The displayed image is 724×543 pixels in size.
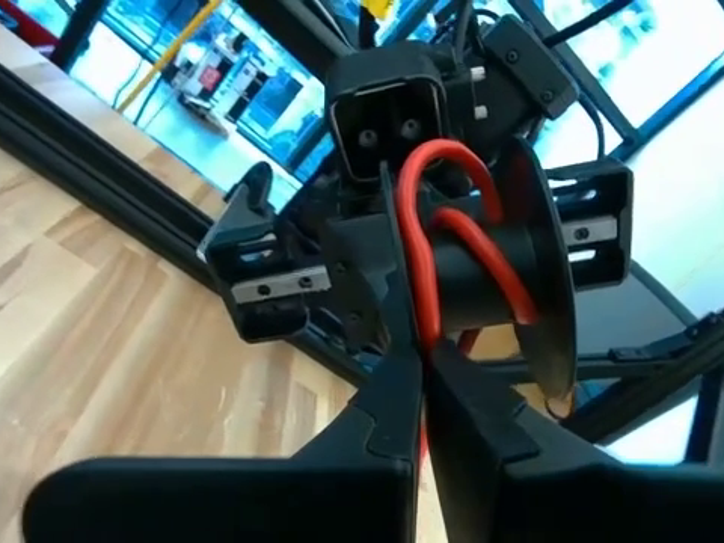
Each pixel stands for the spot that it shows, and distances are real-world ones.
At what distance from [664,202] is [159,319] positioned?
124.92 inches

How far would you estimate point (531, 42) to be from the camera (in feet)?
0.796

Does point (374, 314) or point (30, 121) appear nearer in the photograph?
point (374, 314)

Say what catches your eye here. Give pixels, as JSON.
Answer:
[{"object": "red wire", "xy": [412, 220]}]

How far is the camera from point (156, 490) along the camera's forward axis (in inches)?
1.37

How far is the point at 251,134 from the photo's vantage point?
3.059 meters

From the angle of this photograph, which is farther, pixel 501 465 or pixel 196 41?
pixel 196 41

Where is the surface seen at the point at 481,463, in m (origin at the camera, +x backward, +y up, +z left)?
(-0.062, -0.025, -0.015)

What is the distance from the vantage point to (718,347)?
479 mm

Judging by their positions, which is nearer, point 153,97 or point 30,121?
point 30,121

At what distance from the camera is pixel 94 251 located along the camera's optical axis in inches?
14.44

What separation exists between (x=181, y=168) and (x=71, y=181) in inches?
6.94

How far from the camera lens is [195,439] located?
1.030 ft

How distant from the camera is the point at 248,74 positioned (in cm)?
289.6

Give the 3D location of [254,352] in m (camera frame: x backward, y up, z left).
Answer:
(-0.417, -0.069, 0.092)

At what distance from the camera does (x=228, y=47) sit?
2832 mm

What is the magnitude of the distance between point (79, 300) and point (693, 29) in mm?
3572

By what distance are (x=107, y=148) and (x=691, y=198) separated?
3136 mm
